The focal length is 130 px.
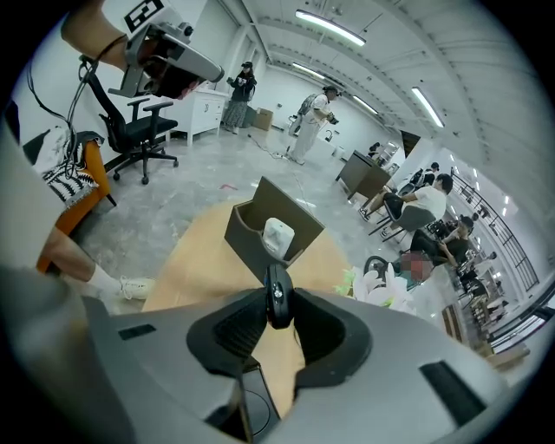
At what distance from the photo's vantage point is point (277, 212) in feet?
0.845

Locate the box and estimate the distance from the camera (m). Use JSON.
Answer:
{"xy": [251, 234], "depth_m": 0.248}

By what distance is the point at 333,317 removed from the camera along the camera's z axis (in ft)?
0.203

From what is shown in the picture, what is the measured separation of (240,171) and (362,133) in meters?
6.060

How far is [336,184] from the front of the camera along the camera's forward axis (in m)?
2.493

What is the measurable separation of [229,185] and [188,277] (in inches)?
45.70

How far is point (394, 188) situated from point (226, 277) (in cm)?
537.7

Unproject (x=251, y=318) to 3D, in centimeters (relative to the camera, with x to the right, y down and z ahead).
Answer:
(-1.9, 6.5, 7.6)

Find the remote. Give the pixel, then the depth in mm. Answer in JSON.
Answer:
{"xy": [277, 285], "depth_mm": 101}

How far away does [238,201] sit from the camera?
42.7cm

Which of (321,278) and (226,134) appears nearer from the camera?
(321,278)

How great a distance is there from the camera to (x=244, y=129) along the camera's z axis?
10.281ft

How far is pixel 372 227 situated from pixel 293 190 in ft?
4.507

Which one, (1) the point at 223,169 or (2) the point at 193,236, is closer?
(2) the point at 193,236

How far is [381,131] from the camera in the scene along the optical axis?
4213mm

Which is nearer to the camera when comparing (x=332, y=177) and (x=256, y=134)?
(x=332, y=177)

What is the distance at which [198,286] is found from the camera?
220 mm

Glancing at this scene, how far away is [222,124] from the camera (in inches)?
108.39

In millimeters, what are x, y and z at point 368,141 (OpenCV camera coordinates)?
(3981, -3664, 4673)
